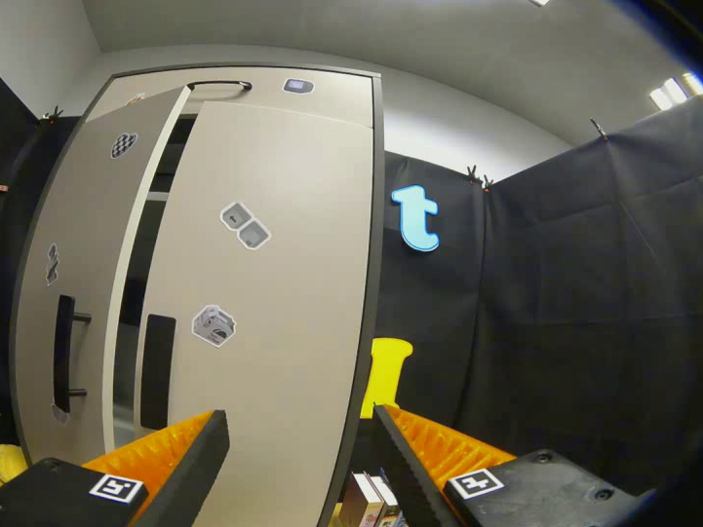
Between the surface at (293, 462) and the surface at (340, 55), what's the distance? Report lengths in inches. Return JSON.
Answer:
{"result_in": 86.7}
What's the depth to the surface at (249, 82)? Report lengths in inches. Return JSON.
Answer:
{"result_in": 16.8}
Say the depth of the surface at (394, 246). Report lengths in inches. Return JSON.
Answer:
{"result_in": 40.1}
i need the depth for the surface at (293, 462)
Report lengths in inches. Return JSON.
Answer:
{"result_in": 11.3}
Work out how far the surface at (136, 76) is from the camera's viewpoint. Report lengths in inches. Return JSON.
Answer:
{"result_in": 15.2}
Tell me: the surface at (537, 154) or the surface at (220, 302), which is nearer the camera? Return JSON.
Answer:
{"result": "surface at (220, 302)"}
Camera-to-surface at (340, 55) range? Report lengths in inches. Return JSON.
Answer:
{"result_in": 62.5}
